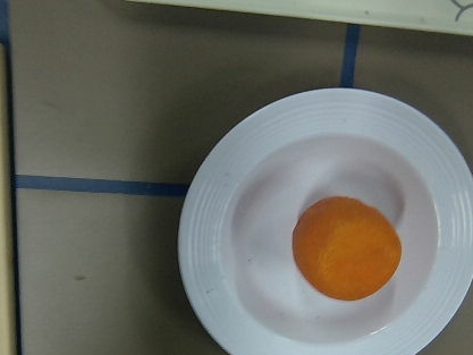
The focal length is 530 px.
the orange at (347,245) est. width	7.4 cm
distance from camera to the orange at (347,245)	34.0 cm
